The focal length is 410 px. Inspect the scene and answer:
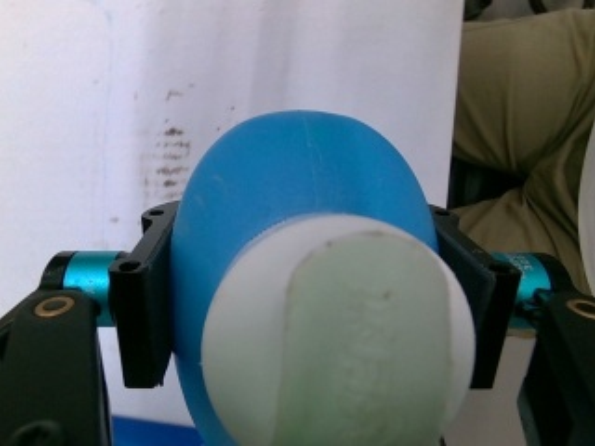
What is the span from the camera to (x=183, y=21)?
1.119ft

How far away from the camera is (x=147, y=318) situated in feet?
0.256

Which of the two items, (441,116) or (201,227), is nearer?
(201,227)

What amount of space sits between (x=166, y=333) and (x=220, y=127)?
0.282 metres

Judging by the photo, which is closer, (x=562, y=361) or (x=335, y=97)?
(x=562, y=361)

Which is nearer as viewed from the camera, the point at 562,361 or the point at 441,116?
the point at 562,361

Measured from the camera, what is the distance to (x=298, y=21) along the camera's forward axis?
1.122 feet

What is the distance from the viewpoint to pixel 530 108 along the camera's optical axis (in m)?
0.464

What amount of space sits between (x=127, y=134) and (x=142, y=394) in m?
0.236

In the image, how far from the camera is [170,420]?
35.7 cm

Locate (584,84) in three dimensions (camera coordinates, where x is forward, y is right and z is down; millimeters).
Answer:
(446, 297, -144)

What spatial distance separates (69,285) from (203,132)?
28.3 cm

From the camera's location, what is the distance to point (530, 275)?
0.299 ft

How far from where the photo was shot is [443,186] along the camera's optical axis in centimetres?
35.0

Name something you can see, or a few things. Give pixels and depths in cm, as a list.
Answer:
- white cap (337, 335): 5.9 cm
- blue bottle (304, 196): 8.1 cm

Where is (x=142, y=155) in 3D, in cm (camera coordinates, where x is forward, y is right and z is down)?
(34.6, -13.8, -6.0)

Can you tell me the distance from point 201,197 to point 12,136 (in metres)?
0.359

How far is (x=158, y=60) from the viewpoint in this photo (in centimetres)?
34.2
